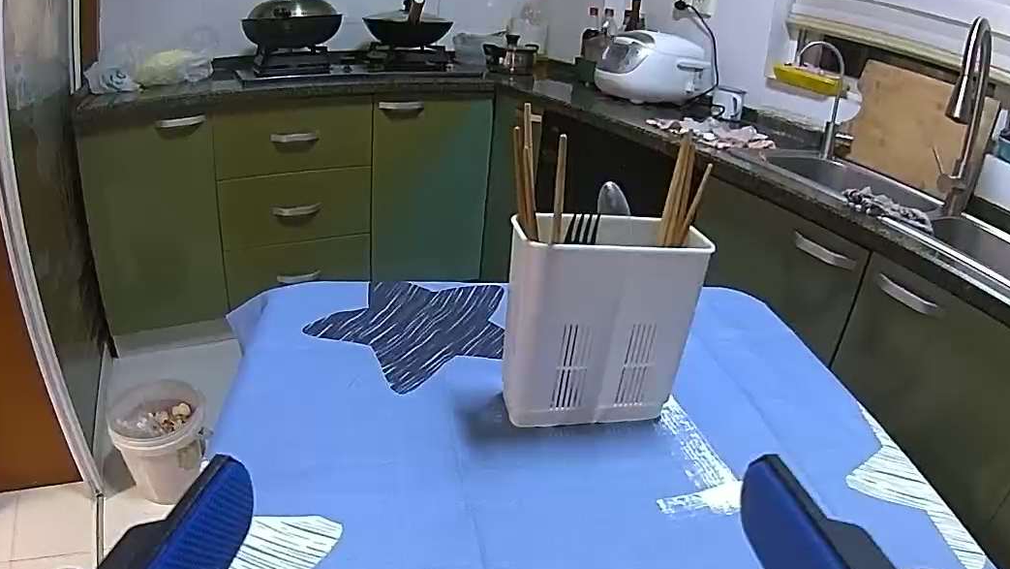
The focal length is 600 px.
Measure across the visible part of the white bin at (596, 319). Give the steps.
True size ≈ 16.2 cm
Edges: (601, 421), (614, 216)
Size in the image = √((614 − 601)² + (421 − 216)²) = 205 px
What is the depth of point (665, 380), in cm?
46.1
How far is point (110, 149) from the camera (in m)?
1.330
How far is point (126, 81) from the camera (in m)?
1.433
